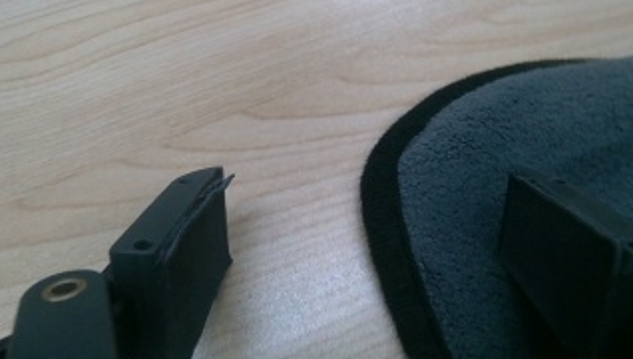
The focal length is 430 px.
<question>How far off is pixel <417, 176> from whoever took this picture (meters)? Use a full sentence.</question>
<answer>The depth of pixel <417, 176> is 0.096 meters.</answer>
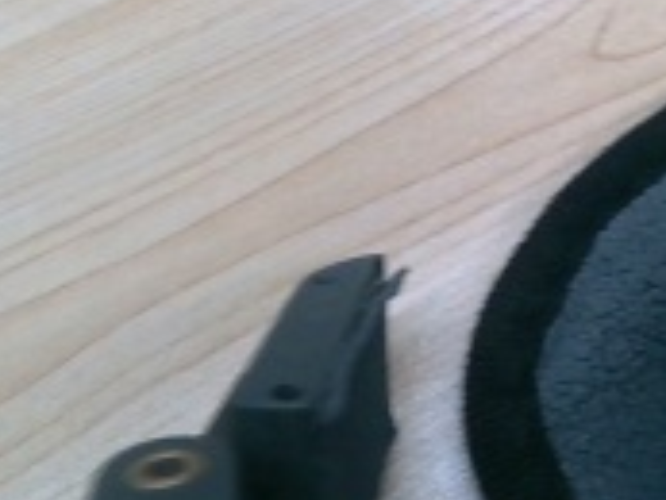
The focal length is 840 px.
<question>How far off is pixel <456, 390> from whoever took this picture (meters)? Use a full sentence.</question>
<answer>The depth of pixel <456, 390> is 0.095 meters.</answer>
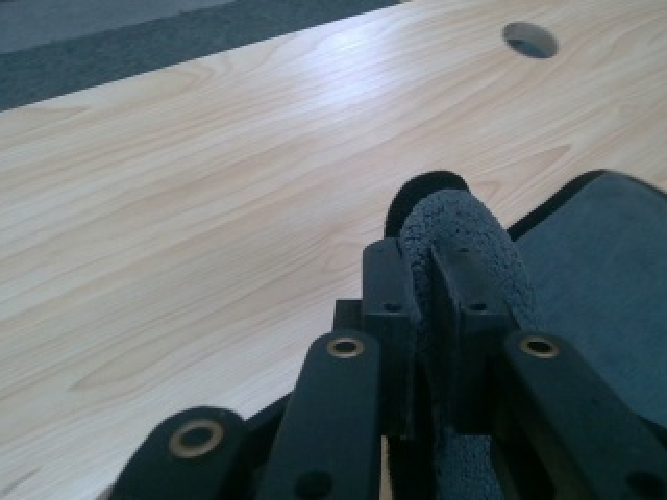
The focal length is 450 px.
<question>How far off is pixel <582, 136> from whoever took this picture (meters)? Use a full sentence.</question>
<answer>The depth of pixel <582, 136> is 0.314 meters.</answer>
